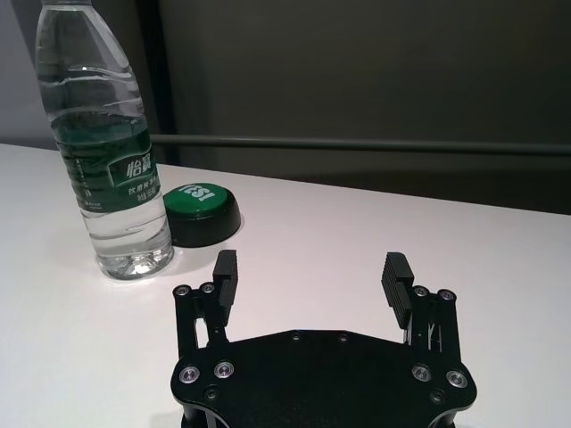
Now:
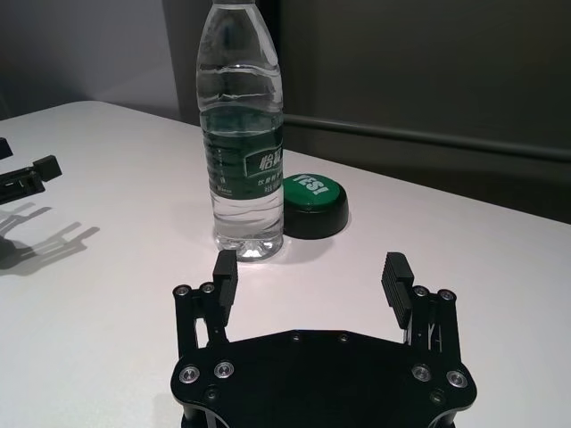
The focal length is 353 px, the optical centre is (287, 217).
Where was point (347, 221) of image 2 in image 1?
[240, 224]
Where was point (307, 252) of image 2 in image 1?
[200, 260]
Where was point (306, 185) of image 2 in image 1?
[191, 193]
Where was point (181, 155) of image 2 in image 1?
[60, 184]
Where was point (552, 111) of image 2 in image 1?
[419, 111]
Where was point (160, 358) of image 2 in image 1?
[27, 400]
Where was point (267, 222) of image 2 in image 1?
[147, 233]
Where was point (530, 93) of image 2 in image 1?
[399, 96]
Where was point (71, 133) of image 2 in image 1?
out of view
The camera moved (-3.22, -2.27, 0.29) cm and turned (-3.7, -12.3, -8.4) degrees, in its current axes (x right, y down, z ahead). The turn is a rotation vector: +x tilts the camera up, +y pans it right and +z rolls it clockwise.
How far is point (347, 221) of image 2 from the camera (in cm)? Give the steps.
Match in image 1: (240, 224)
Lens distortion: small
Corrected for the turn = (240, 224) rotated by (3.7, 12.3, 8.4) degrees = (317, 200)
Disparity in x = 317 − 347 = -30 px
Pixels from centre = 317 − 287 = 30 px
Depth = (focal length × move right − pixels from centre × move ahead) ÷ disparity = (353 × (-3.22) − 30 × 0.29) ÷ (-30) = (-1136.66 − 8.7) ÷ (-30) = -1145.36 ÷ (-30) = 38.2 cm
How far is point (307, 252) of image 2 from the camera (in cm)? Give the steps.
Match in image 1: (200, 260)
Lens distortion: small
Corrected for the turn = (200, 260) rotated by (3.7, 12.3, 8.4) degrees = (274, 229)
Disparity in x = 274 − 307 = -33 px
Pixels from centre = 274 − 287 = -13 px
Depth = (focal length × move right − pixels from centre × move ahead) ÷ disparity = (353 × (-3.22) − (-13) × 0.29) ÷ (-33) = (-1136.66 − (-3.77)) ÷ (-33) = -1132.89 ÷ (-33) = 34.3 cm
